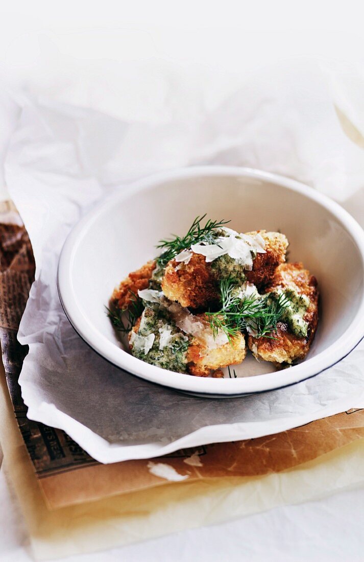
The range from the camera to pixel (253,100) is 58.7 cm.
Relative to the camera, the food in bowl sits at a depth of 46.6 cm.
The fresh dill sprig near (246,311) lies at roughly 46.0 cm from the camera.
Pixel (113,412) lies at a distance from pixel (253,100) of about 25.9 cm.
From the camera's viewpoint, the closer of pixel (91,72) and pixel (113,412) is pixel (113,412).
